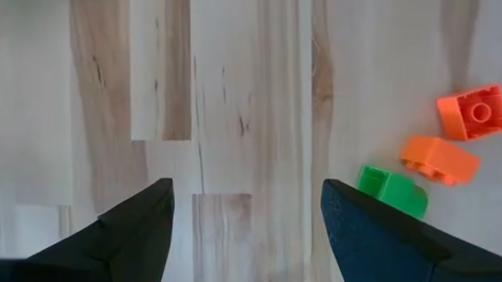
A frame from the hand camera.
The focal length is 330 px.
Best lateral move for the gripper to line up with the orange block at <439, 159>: right.
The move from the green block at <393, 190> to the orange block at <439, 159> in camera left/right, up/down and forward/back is 2.9 centimeters to the right, 2.0 centimeters up and 0.2 centimeters back.
